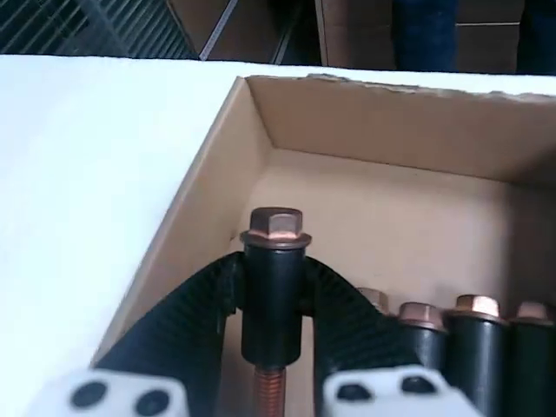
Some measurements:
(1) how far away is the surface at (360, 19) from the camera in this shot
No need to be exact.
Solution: Approximately 1010 millimetres
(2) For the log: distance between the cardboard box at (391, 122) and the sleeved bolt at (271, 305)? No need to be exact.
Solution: Approximately 100 millimetres
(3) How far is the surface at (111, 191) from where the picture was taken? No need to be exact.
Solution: Approximately 238 millimetres
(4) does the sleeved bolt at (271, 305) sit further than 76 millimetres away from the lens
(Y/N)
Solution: Y
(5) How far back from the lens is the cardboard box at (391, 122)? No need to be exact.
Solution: Approximately 175 millimetres
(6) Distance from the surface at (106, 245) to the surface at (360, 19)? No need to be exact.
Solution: Approximately 984 millimetres
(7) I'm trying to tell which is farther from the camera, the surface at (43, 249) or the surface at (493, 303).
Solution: The surface at (43, 249)
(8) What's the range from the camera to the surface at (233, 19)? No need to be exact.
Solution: Approximately 1126 millimetres
